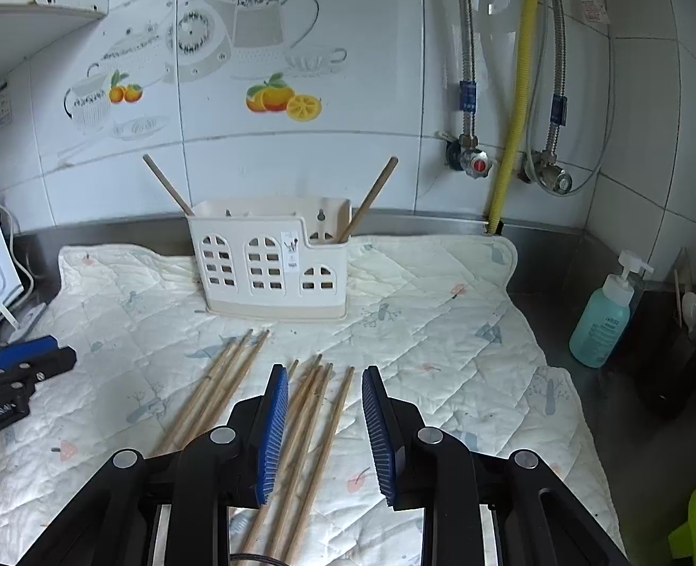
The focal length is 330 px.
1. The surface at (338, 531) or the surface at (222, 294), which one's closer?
The closer one is the surface at (338, 531).
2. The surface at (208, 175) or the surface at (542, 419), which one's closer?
The closer one is the surface at (542, 419).
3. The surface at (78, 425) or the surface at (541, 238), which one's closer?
The closer one is the surface at (78, 425).
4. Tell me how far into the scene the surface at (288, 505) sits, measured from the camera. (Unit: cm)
20.8 centimeters or so.
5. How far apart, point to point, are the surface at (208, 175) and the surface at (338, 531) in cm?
Around 45.7 centimeters.
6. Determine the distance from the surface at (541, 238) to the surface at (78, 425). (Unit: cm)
Straight line: 66.8 centimeters.
